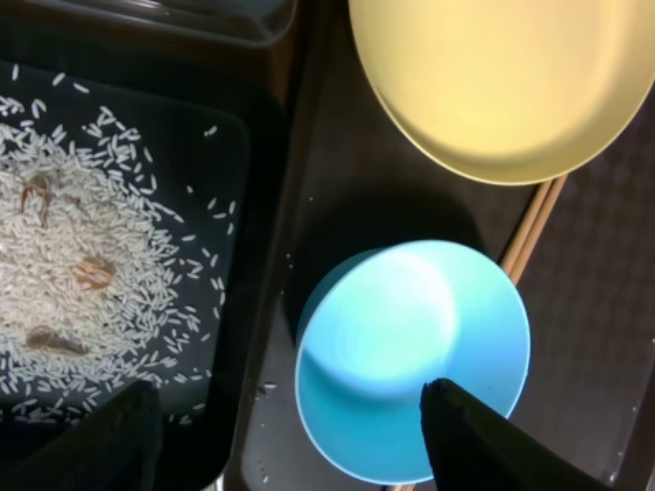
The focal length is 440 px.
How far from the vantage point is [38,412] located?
0.20m

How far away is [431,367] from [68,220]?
20.8 centimetres

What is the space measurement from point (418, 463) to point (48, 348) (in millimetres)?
194

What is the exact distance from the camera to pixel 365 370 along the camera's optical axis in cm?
25.3

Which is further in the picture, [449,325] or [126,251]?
[449,325]

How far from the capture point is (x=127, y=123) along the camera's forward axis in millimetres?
196

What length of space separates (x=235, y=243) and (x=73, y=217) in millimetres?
75

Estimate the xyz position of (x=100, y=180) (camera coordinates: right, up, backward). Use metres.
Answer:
(-0.104, 0.030, -0.194)

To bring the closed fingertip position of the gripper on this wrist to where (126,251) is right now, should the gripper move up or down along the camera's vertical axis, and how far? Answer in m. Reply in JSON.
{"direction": "up", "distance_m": 0.031}

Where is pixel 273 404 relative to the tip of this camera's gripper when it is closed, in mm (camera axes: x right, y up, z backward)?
(-20, -53, -146)

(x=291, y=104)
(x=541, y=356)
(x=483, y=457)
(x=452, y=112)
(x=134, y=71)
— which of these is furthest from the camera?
(x=541, y=356)

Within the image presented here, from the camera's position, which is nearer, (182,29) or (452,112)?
(182,29)

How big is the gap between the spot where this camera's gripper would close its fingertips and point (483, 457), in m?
0.04

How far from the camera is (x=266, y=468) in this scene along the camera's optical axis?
24.6 centimetres

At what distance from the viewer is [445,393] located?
8.8 cm

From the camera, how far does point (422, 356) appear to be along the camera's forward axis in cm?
26.2

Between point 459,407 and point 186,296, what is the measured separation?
0.541 ft

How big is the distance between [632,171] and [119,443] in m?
0.32

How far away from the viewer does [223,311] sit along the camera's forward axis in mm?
224

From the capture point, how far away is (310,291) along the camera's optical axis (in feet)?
0.78

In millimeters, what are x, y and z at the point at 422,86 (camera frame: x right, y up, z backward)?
(49, 83, -237)

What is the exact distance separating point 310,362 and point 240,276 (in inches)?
2.39

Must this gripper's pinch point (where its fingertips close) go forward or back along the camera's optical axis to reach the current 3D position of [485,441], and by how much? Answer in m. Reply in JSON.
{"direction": "back", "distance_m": 0.025}

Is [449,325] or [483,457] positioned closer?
[483,457]

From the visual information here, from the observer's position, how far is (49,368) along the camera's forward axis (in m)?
0.20

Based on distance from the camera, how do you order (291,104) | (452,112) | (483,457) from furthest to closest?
(452,112) → (291,104) → (483,457)

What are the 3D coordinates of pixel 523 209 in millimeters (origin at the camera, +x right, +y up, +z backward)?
(114, 21, -271)
